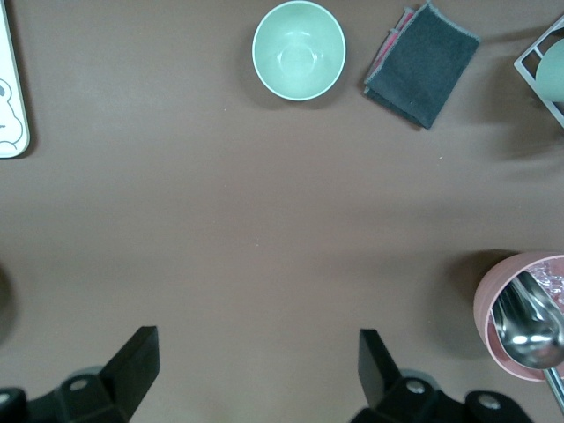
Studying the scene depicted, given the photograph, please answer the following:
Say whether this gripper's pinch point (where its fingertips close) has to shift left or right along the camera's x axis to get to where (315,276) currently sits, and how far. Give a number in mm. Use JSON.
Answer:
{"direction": "right", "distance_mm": 61}

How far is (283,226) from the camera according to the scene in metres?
0.53

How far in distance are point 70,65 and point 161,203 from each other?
22.7 centimetres

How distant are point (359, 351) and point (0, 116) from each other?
57.7 cm

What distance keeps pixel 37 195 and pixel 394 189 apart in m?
0.54

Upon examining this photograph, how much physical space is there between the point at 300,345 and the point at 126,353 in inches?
19.12

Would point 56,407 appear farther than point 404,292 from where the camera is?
No

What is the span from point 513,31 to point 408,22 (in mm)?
156

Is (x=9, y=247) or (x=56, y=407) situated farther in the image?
(x=9, y=247)

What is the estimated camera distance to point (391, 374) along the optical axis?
0.11 metres

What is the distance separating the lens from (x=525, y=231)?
534 millimetres

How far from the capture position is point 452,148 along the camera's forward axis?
50.5cm

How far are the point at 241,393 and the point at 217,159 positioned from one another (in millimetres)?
403

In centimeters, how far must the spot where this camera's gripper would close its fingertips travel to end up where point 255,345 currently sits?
44.0

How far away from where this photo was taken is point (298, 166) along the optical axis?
0.51 metres

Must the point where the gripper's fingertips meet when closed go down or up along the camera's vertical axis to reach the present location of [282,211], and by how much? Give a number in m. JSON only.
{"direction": "up", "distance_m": 0.061}

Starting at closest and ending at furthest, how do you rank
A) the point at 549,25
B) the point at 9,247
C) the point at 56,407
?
the point at 56,407, the point at 549,25, the point at 9,247

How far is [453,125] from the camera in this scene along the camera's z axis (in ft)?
1.63

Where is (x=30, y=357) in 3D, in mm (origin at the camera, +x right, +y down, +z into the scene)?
(-428, 244, 570)

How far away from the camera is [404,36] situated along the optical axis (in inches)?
17.76

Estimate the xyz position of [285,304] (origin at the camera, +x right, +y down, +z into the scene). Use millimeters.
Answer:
(3, 149, 555)

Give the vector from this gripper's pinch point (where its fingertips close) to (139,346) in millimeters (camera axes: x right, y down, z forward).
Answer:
(-45, -8, -33)

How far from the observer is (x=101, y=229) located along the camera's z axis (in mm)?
524

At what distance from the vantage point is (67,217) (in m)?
0.52

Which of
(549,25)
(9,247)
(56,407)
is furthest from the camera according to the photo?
(9,247)

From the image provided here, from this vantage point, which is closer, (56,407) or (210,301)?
(56,407)

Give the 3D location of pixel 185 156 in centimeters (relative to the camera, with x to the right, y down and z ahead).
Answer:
(-14.5, -8.3, 50.1)
